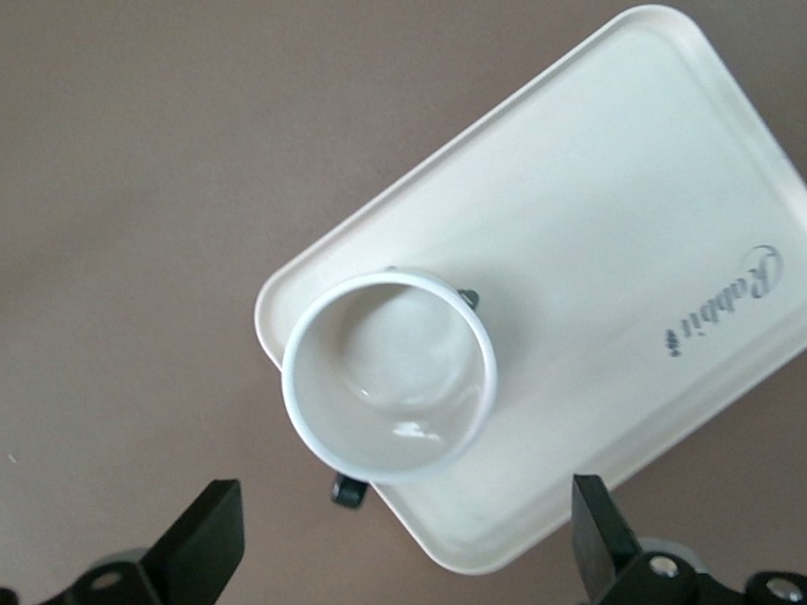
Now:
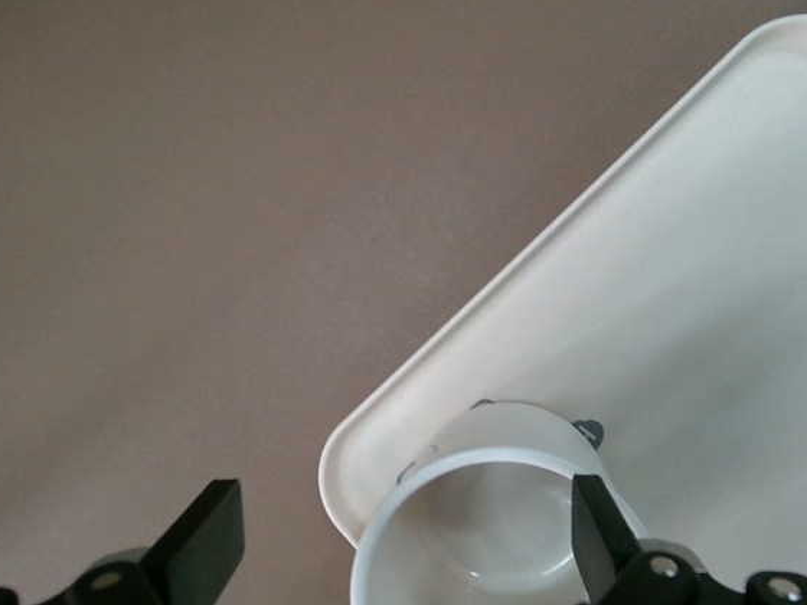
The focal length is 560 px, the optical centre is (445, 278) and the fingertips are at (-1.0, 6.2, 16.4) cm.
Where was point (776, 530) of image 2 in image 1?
[588, 378]
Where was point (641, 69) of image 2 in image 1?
[542, 27]
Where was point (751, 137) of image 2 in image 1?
[614, 92]
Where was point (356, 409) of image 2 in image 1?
[290, 263]
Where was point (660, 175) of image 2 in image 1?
[545, 110]
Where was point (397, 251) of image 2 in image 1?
[335, 143]
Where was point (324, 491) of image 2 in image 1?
[259, 325]
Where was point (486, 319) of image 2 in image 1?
[401, 203]
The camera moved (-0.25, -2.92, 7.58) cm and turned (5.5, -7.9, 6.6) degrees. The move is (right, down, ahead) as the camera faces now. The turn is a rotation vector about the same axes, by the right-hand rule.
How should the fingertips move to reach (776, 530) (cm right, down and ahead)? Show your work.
Match in image 1: (588, 378)
Lens distortion: small
With the camera's turn undone = (588, 378) rotated by (-5.5, 7.9, -6.6) degrees = (693, 418)
Parallax in y = 418 - 530 = -112 px
Pixels from centre = 418 - 278 = 140 px
Depth = (focal length * move down - pixels from centre * move ahead) / parallax = (560 * (-2.92) - 140 * 7.58) / (-112) = (-1635.2 - 1061.2) / (-112) = -2696.4 / (-112) = 24.1 cm
Right of the camera ~ 14.4 cm
Down from the camera ~ 11.0 cm
From the fingertips = (right, down, depth) - fingertips = (14.4, 11.0, 24.1) - (-1.0, 6.2, 16.4) = (15.4, 4.8, 7.7) cm
If I closed now, would that point be between the fingertips? no
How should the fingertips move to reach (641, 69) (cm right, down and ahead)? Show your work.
Match in image 1: (542, 27)
Lens distortion: small
With the camera's turn undone = (542, 27) rotated by (-5.5, 7.9, -6.6) degrees = (592, 69)
Parallax in x = 592 - 641 = -49 px
Pixels from centre = 592 - 445 = 147 px
Depth = (focal length * move right - pixels from centre * move ahead) / parallax = (560 * (-0.25) - 147 * 7.58) / (-49) = (-140 - 1114.26) / (-49) = -1254.26 / (-49) = 25.6 cm
Right of the camera = (x - centre x) * depth / focal length = (641 - 445) * 25.6 / 560 = 9.0 cm
Down from the camera = (y - centre y) * depth / focal length = (69 - 278) * 25.6 / 560 = -9.6 cm
From the fingertips = (right, down, depth) - fingertips = (9.0, -9.6, 25.6) - (-1.0, 6.2, 16.4) = (10.0, -15.8, 9.2) cm
If I closed now, would that point be between the fingertips? no
